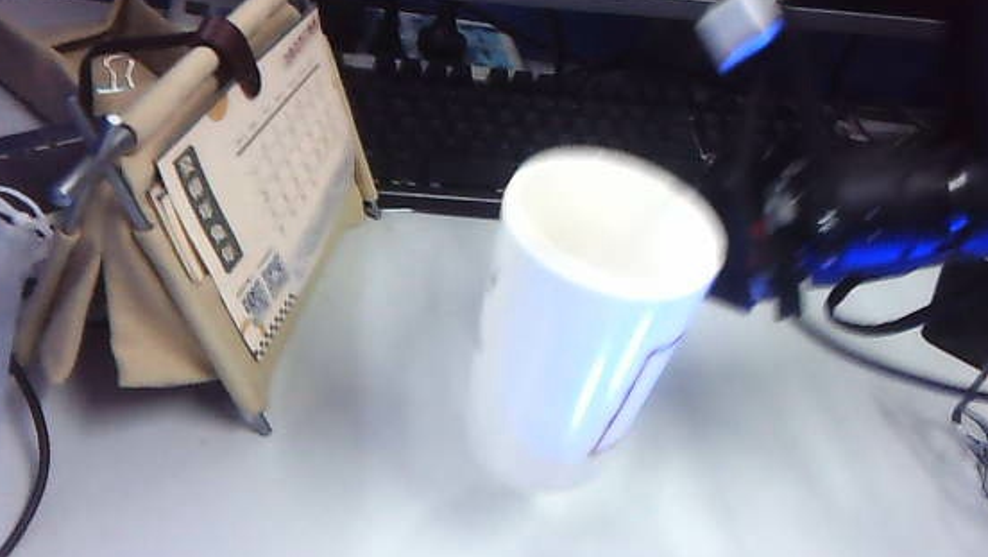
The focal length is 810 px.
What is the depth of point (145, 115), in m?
0.320
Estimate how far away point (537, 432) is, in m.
0.314
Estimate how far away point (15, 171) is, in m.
0.420
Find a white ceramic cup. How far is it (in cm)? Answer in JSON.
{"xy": [589, 319], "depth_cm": 26.8}
